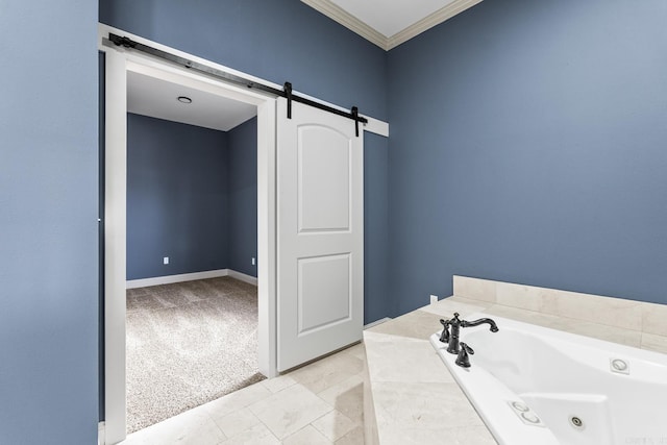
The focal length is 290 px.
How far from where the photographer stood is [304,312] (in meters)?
2.26

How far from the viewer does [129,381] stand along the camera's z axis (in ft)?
6.66

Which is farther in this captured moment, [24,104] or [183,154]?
[183,154]

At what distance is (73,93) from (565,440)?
249 cm

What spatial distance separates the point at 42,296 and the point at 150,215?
13.9 ft

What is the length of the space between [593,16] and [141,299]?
5.32m

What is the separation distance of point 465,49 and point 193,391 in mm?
3239

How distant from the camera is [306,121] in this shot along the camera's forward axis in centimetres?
226

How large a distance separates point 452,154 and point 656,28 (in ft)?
4.03

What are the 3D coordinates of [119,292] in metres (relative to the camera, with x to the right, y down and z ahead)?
(-1.10, 0.36, 1.48)

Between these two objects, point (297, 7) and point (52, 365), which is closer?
point (52, 365)

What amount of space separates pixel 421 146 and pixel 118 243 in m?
2.38

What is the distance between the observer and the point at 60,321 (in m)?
1.11

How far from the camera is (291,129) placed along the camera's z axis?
2.15 metres

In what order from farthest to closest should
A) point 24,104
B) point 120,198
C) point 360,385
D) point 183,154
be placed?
1. point 183,154
2. point 360,385
3. point 120,198
4. point 24,104

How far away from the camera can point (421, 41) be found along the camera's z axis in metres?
2.64

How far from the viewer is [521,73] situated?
79.5 inches

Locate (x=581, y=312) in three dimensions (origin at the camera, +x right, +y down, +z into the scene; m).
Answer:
(1.50, 0.54, 1.75)

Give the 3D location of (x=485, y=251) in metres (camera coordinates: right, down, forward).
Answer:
(1.17, 0.22, 2.23)

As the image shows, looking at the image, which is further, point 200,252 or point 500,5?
point 200,252

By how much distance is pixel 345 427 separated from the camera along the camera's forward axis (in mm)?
1575

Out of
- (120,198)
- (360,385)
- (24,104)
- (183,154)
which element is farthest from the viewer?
(183,154)

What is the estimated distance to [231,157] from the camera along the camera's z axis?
18.0 feet
